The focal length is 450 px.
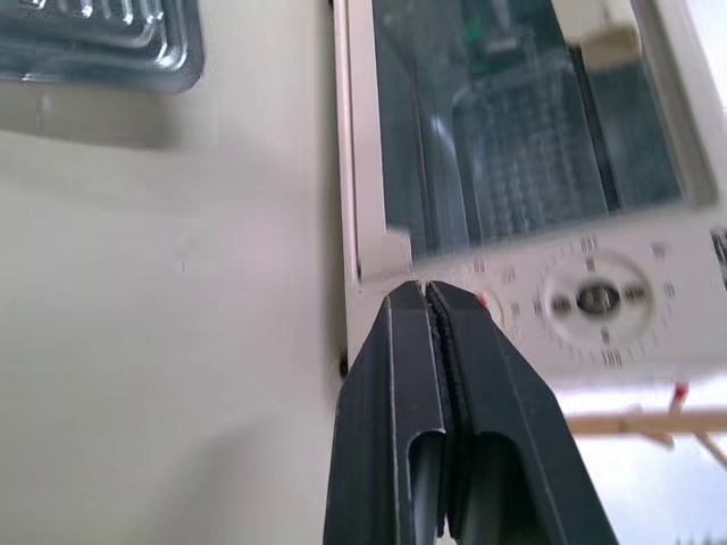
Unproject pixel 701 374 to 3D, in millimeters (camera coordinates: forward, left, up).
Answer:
(165, -127, -37)

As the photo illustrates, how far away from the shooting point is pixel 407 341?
72 mm

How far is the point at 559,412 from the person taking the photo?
0.061 metres

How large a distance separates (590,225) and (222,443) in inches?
6.83

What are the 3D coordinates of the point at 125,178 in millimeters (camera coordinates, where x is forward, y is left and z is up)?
(164, 86, 35)

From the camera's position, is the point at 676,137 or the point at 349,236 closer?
the point at 676,137

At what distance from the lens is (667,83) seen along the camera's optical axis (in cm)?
17.8

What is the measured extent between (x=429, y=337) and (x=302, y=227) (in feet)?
0.641

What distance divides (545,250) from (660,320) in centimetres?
5.0

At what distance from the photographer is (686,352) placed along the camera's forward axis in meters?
0.166

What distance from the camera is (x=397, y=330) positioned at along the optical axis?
74 millimetres

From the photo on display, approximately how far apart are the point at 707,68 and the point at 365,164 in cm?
15.4

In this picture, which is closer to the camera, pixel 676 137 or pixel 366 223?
pixel 676 137

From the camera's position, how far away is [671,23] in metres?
0.181

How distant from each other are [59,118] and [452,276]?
16.4 cm

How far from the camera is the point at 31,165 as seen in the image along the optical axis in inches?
5.38

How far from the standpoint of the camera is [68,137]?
14.8cm

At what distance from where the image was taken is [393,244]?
0.757 feet

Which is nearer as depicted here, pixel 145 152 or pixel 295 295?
pixel 145 152

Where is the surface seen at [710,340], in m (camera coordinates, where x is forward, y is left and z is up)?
(0.163, -0.128, -0.024)

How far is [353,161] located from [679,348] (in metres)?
0.176
